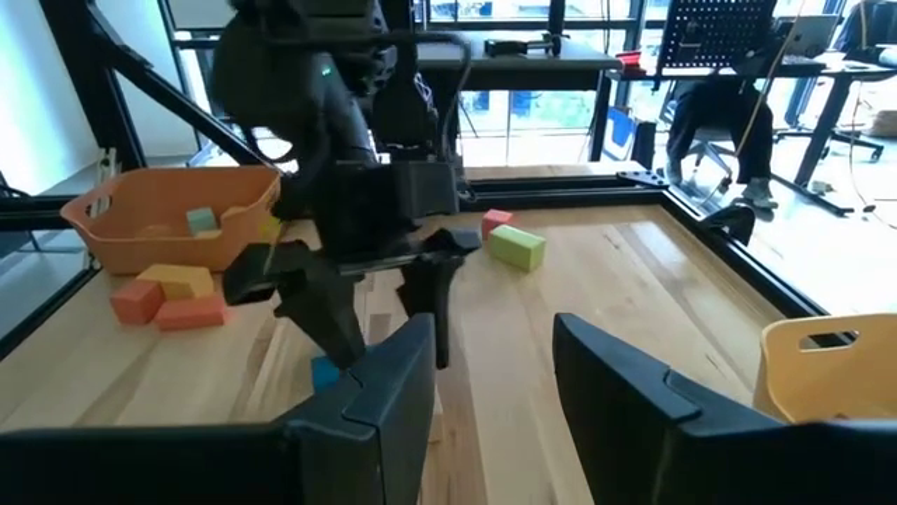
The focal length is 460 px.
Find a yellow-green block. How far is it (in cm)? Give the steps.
Location: (515, 246)
Edges: (490, 238), (542, 257)
Size in the image = √((542 − 490)² + (257 − 238)²) = 55 px
Actual size ≈ 6.5 cm
Depth = focal length × actual size ÷ size in the image = 460 × 6.5 ÷ 55 = 54.4 cm
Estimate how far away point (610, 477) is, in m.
0.08
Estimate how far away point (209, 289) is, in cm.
47.3
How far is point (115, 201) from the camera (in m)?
0.54
